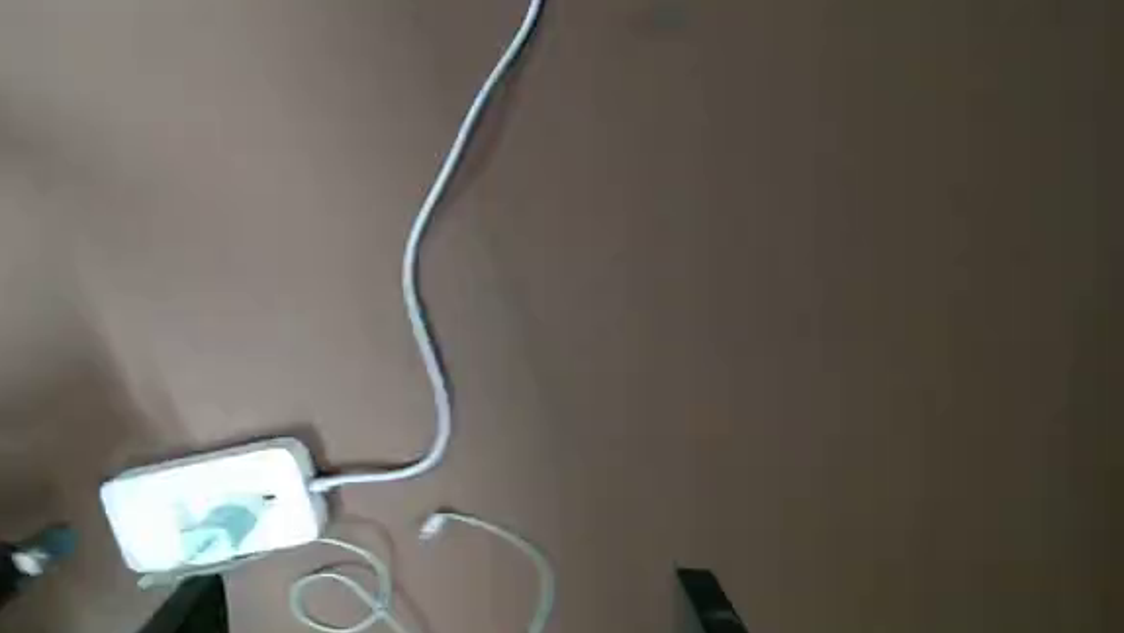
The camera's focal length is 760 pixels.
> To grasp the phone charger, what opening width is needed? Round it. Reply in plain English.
Probably around 0.10 metres.
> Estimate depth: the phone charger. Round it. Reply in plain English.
Roughly 0.64 metres.
